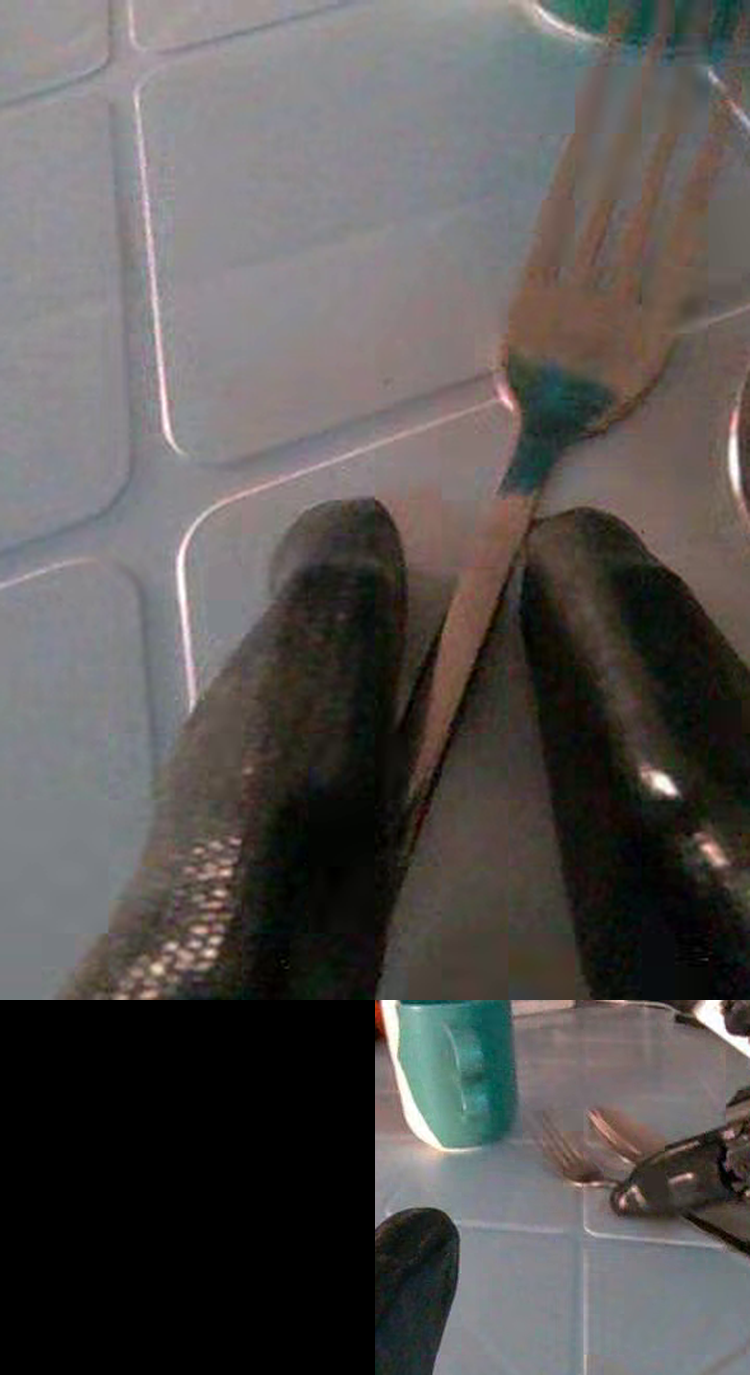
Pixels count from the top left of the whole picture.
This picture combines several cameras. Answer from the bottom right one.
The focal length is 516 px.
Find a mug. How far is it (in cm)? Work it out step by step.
Pixel: (450, 1065)
Opposite edges: (394, 1069), (513, 1062)
Apparent size = sqrt((513 - 394)^2 + (1069 - 1062)^2) = 119 px
Physical size ≈ 7.2 cm
Distance = focal length * physical size / apparent size = 516 * 7.2 / 119 = 31.2 cm
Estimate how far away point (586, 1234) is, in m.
0.250
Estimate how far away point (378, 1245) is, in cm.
7.9
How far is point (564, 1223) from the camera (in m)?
0.259
